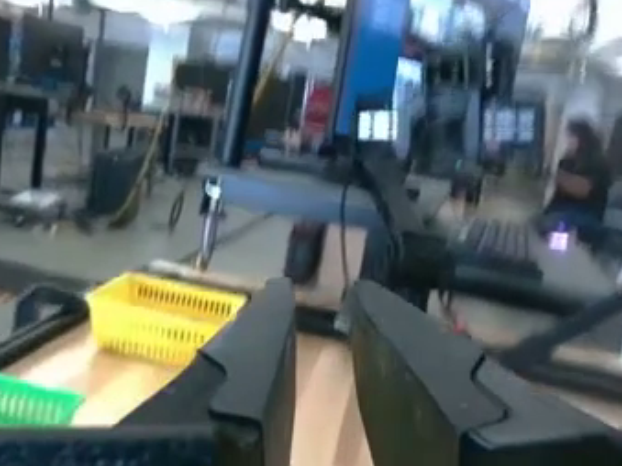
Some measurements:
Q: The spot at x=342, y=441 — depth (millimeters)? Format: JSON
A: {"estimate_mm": 536}
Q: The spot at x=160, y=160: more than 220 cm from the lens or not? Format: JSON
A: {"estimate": true}
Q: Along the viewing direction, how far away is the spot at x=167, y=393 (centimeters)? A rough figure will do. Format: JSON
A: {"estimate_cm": 7}
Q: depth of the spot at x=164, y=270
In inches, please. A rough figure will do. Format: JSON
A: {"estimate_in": 35}
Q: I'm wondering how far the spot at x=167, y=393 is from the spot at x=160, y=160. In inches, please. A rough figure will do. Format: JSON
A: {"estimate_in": 211}
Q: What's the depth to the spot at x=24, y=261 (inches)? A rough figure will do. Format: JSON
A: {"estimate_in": 132}
